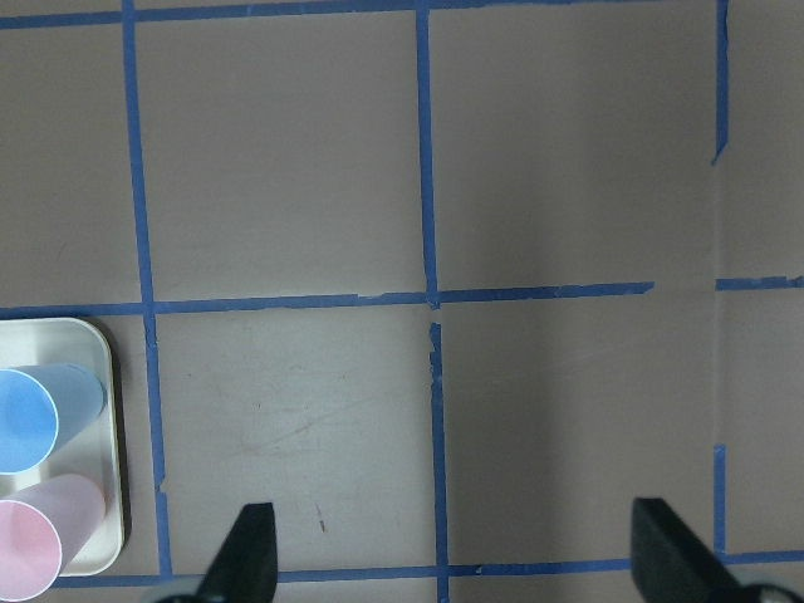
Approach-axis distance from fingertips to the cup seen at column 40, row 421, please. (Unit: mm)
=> 310mm
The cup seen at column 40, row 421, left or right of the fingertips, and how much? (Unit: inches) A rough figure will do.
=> left: 12in
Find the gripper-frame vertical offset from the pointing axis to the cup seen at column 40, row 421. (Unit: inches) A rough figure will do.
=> down: 3in
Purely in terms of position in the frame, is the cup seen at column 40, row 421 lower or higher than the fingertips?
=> higher
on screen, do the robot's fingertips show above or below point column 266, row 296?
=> below
